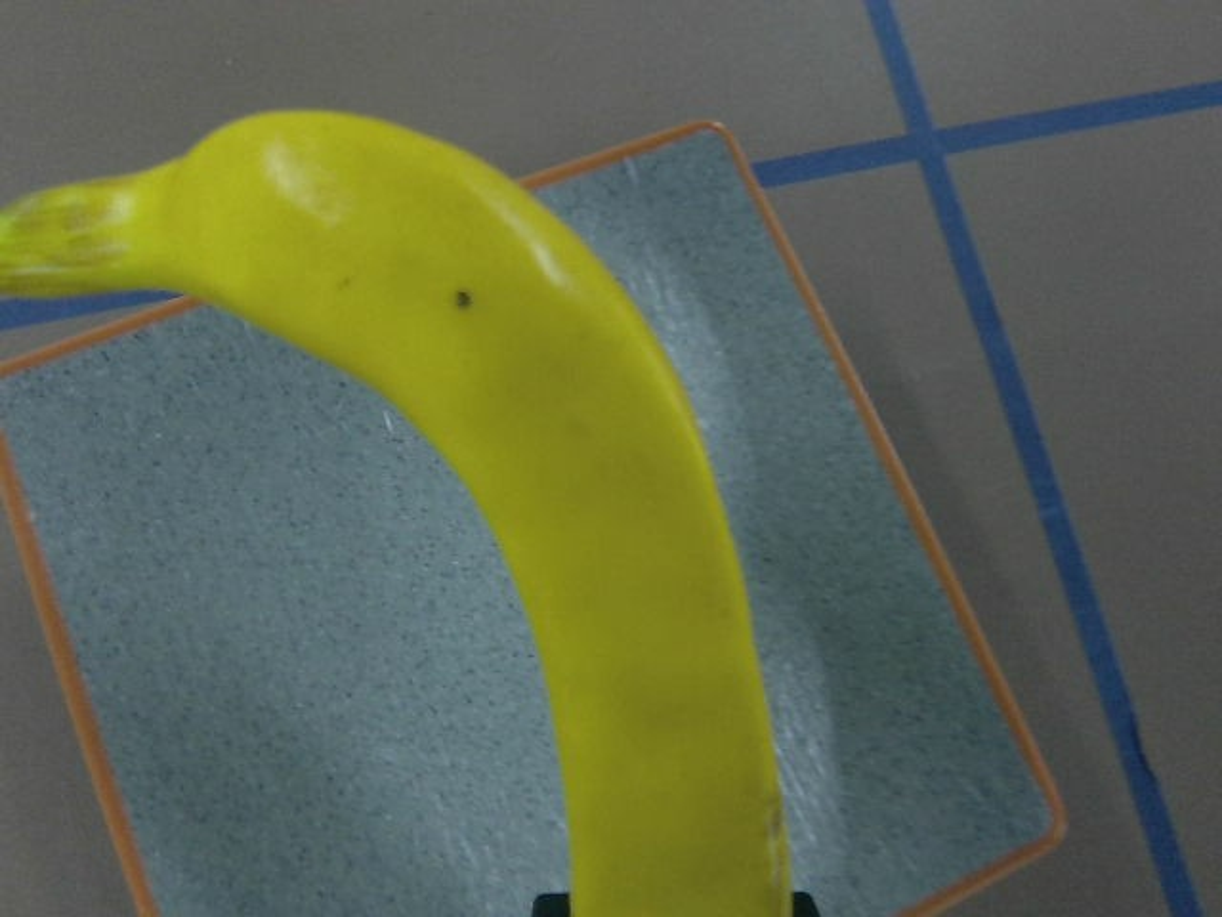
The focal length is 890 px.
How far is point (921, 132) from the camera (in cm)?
29.9
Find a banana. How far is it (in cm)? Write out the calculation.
Position in the image: (358, 237)
Endpoints: (187, 152), (780, 798)
Size in the image = √((780 - 187)² + (798 - 152)²) = 877 px
Actual size ≈ 13.4 cm
Depth = focal length × actual size / size in the image = 890 × 13.4 / 877 = 13.6 cm
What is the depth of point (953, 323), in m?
0.288
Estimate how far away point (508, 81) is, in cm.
29.3
